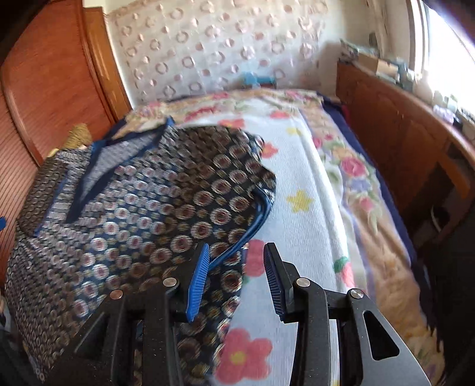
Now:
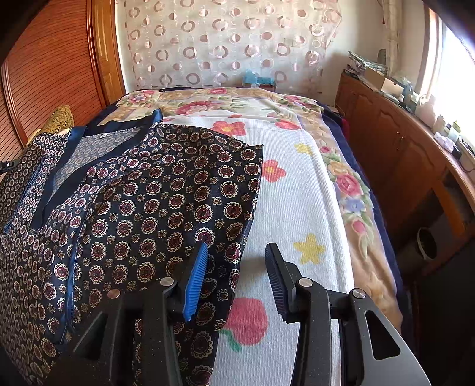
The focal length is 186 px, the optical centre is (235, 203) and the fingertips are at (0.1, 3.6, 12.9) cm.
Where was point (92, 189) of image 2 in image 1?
[122, 183]
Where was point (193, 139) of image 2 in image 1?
[202, 136]
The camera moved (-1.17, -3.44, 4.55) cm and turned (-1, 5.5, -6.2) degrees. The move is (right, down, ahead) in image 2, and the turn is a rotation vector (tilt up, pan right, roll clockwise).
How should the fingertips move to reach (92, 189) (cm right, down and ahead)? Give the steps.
In image 1: (122, 183)
Lens distortion: too large to triangulate
Depth ≈ 15.8 cm
Right of the camera ≈ -15.6 cm
Down from the camera ≈ -1.5 cm
Offset = (right, down, depth) - fingertips = (-15.6, -1.5, 15.8) - (0.1, 3.6, 12.9) = (-15.7, -5.1, 2.9) cm
Between the fingers? no
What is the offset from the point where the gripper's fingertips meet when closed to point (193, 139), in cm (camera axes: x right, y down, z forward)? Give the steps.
In image 1: (202, 136)
Lens distortion: too large to triangulate
Depth ≈ 20.5 cm
Right of the camera ≈ -4.9 cm
Down from the camera ≈ -7.4 cm
Offset = (right, down, depth) - fingertips = (-4.9, -7.4, 20.5) - (0.1, 3.6, 12.9) = (-5.0, -11.0, 7.6) cm
Between the fingers? no
